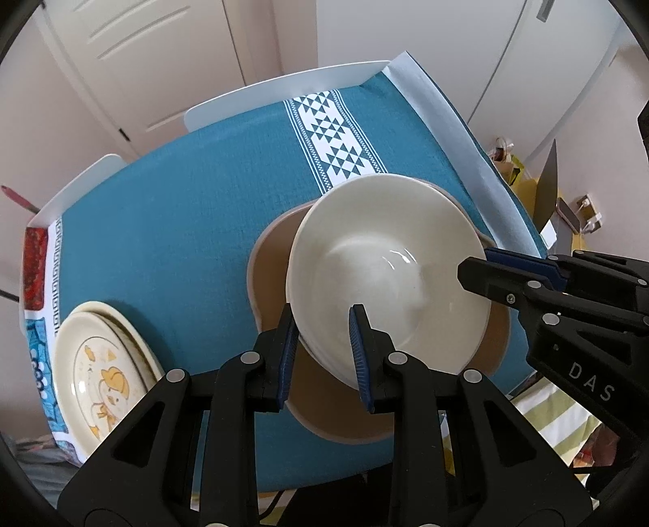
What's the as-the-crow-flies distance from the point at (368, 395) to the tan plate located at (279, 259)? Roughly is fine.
102 millimetres

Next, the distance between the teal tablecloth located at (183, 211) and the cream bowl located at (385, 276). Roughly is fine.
205 millimetres

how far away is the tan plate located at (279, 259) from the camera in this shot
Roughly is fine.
152 millimetres

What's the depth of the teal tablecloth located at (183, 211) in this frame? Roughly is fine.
223 millimetres

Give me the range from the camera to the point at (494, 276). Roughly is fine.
101 millimetres

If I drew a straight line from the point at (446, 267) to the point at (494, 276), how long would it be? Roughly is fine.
39 millimetres

